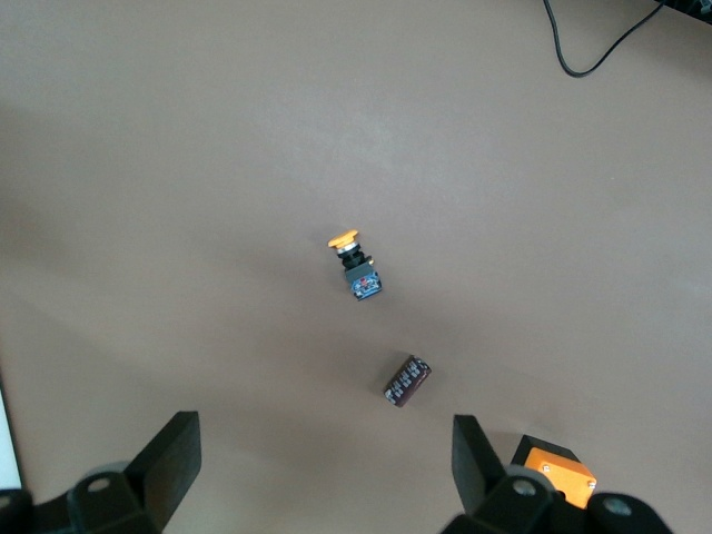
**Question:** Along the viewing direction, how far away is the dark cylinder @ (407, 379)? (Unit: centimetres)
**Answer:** The depth is 53.2 centimetres.

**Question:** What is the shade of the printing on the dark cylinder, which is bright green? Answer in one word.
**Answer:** White

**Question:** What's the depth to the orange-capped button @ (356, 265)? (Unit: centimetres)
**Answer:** Roughly 51.2 centimetres.

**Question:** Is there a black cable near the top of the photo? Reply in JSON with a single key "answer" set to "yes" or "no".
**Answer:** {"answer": "yes"}

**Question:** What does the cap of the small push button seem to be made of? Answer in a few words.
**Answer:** Yellow-orange plastic

